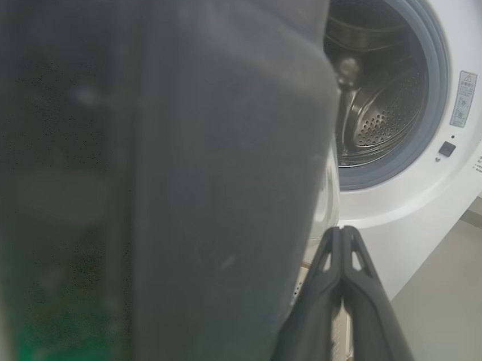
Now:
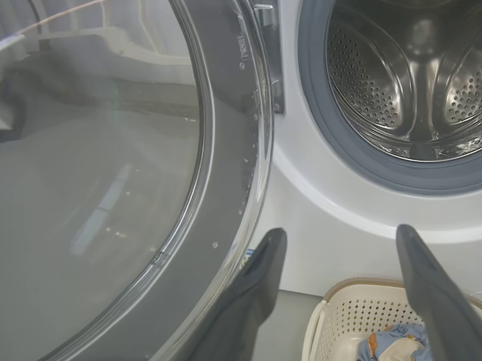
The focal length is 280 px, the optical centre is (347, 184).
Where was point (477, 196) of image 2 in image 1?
[350, 196]
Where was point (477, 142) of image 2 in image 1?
[358, 156]
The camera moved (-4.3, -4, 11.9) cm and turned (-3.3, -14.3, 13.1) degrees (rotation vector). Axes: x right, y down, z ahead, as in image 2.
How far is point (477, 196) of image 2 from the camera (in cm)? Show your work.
In image 1: (350, 196)
Lens distortion: small
With the camera's turn undone = (350, 196) rotated by (3.3, 14.3, -13.1) degrees = (422, 171)
Parallax in x = 422 - 477 = -55 px
Pixels from centre = 422 - 347 = 75 px
Depth = (focal length · move right - pixels from centre · move ahead) / parallax = (280 · (-4.3) - 75 · 11.9) / (-55) = (-1204 - 892.5) / (-55) = -2096.5 / (-55) = 38.1 cm
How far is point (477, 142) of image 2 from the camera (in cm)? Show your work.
In image 1: (358, 156)
Lens distortion: small
With the camera's turn undone = (358, 156) rotated by (3.3, 14.3, -13.1) degrees = (421, 128)
Parallax in x = 421 - 477 = -56 px
Pixels from centre = 421 - 347 = 74 px
Depth = (focal length · move right - pixels from centre · move ahead) / parallax = (280 · (-4.3) - 74 · 11.9) / (-56) = (-1204 - 880.6) / (-56) = -2084.6 / (-56) = 37.2 cm
